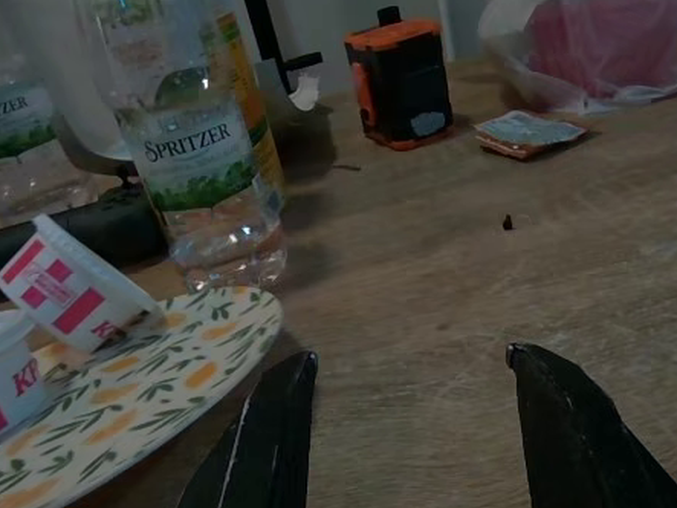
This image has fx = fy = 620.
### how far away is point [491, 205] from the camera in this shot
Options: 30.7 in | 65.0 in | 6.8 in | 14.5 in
14.5 in

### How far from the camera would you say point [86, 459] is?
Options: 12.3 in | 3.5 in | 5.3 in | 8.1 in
8.1 in

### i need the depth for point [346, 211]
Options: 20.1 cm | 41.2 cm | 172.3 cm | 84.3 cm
41.2 cm

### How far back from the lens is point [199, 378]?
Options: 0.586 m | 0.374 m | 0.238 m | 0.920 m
0.238 m

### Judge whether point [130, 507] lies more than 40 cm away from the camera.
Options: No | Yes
No

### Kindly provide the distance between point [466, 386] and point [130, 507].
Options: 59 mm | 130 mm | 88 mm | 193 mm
130 mm

